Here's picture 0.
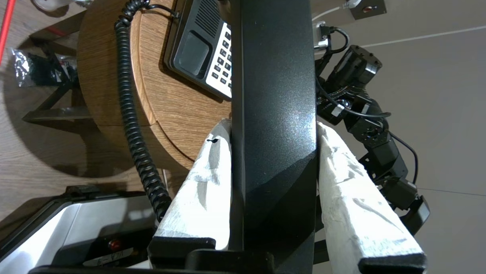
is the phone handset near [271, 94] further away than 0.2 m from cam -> nope
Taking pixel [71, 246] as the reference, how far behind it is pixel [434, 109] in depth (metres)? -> 0.23
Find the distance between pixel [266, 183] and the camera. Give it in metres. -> 0.10
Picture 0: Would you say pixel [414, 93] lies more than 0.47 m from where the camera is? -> yep
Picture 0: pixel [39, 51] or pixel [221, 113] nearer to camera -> pixel [221, 113]
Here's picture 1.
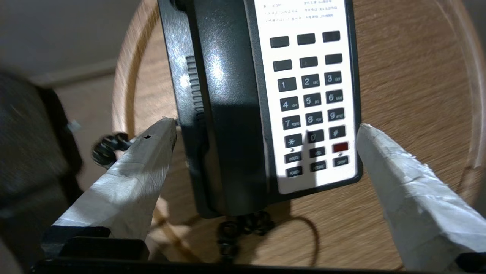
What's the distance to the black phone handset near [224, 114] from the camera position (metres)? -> 0.15
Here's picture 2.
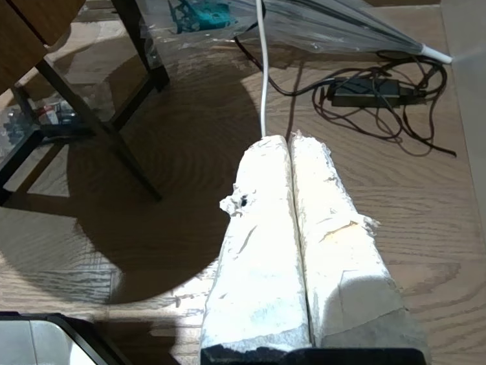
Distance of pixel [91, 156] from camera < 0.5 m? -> nope
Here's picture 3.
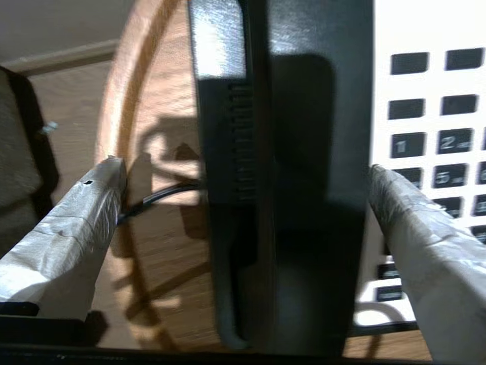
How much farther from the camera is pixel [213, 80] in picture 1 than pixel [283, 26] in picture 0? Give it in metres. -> 0.04
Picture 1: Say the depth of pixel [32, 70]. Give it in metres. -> 0.60
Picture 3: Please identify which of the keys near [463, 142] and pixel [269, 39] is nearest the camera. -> pixel [269, 39]
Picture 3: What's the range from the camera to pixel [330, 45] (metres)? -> 0.12
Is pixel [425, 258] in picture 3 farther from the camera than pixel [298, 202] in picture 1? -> nope
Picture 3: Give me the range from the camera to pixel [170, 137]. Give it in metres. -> 0.17
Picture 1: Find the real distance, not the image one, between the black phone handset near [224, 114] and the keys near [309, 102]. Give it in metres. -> 0.08
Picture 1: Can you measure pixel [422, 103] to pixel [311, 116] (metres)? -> 0.16
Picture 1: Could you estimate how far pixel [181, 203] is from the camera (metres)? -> 0.22
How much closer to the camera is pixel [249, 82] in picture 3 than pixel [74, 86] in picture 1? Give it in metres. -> 0.62
